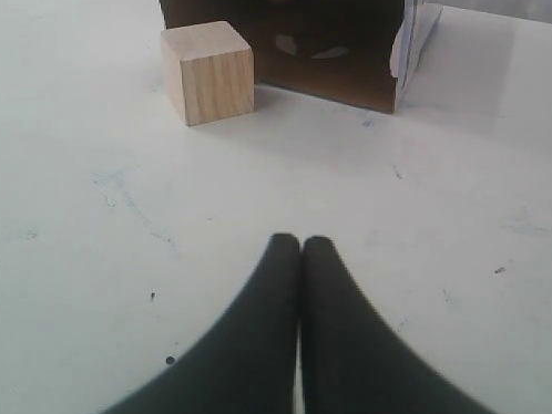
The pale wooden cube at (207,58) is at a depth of 42.3 cm.
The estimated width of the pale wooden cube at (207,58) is 7.4 cm.
